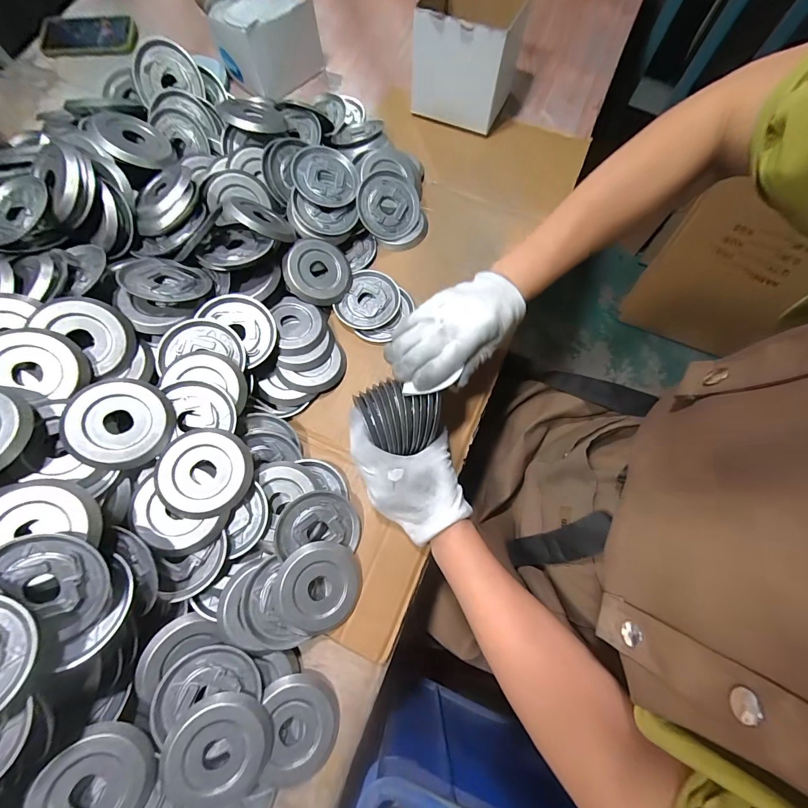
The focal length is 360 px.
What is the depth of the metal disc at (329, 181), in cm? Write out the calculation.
Edges: (291, 177), (358, 177)
Physical span ≈ 8.8 cm
Apparent span = 358 − 291 = 67 px
Distance = focal length × physical span / apparent span = 360 × 8.8 / 67 = 47.3 cm
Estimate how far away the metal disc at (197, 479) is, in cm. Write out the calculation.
Edges: (154, 474), (254, 474)
Physical span ≈ 9.6 cm
Apparent span = 254 − 154 = 100 px
Distance = focal length × physical span / apparent span = 360 × 9.6 / 100 = 34.6 cm
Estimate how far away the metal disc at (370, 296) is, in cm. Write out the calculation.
Edges: (333, 305), (400, 305)
Physical span ≈ 8.5 cm
Apparent span = 400 − 333 = 67 px
Distance = focal length × physical span / apparent span = 360 × 8.5 / 67 = 45.7 cm
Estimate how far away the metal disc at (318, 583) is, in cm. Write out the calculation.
Edges: (317, 541), (317, 635)
Physical span ≈ 9.4 cm
Apparent span = 635 − 541 = 94 px
Distance = focal length × physical span / apparent span = 360 × 9.4 / 94 = 36.0 cm
